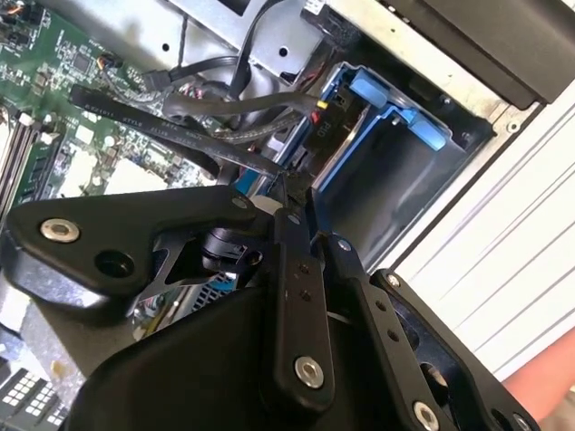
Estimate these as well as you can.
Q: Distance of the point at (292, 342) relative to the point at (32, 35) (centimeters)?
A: They're about 33.4 cm apart.
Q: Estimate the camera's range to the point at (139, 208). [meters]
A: It's about 0.085 m away.
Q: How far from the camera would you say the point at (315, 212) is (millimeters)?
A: The depth is 137 mm.
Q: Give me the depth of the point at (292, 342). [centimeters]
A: Around 6.8 cm.
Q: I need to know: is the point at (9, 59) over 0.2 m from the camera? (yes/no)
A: Yes.
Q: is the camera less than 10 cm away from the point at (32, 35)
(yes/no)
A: No.
